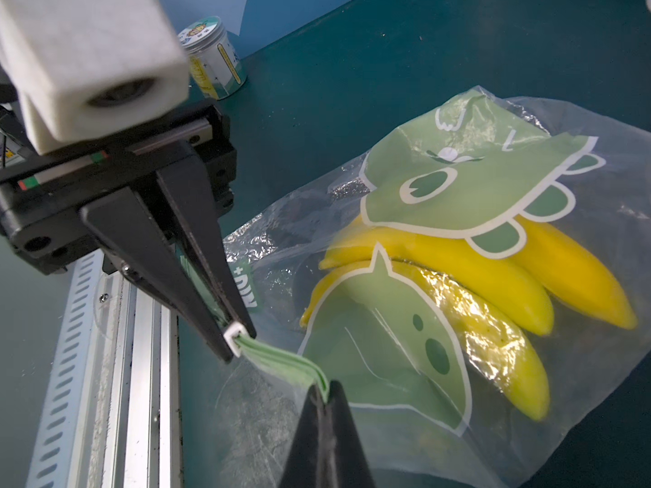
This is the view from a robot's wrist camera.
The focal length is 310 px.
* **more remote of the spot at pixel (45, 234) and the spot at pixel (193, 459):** the spot at pixel (193, 459)
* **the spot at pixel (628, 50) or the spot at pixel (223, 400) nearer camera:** the spot at pixel (223, 400)
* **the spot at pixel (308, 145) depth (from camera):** 388 mm
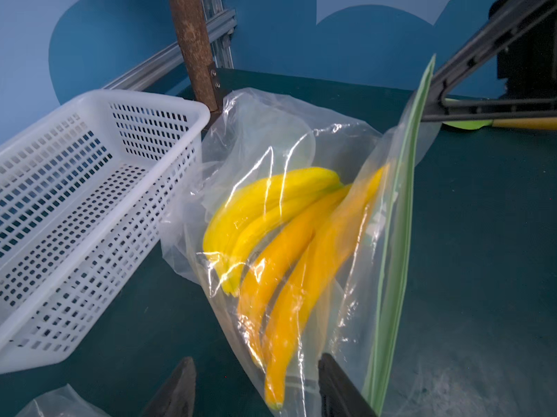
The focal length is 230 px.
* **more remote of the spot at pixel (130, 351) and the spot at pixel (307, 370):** the spot at pixel (130, 351)
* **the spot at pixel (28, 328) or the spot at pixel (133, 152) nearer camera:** the spot at pixel (28, 328)
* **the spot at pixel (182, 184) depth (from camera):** 294 mm
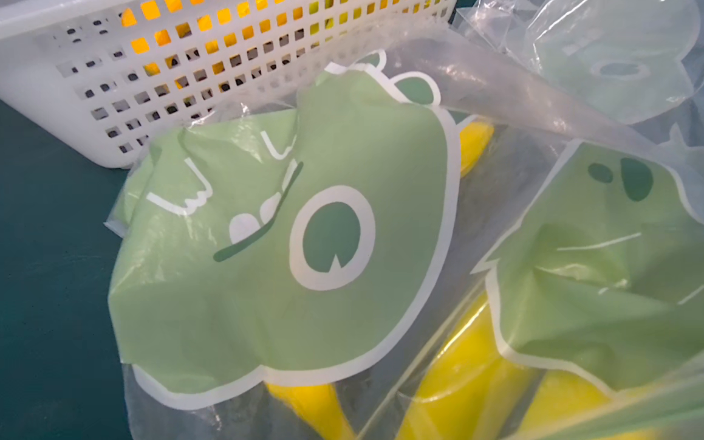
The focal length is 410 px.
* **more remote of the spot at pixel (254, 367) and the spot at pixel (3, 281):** the spot at pixel (3, 281)
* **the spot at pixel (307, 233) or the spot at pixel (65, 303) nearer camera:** the spot at pixel (307, 233)
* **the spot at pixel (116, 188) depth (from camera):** 264 mm
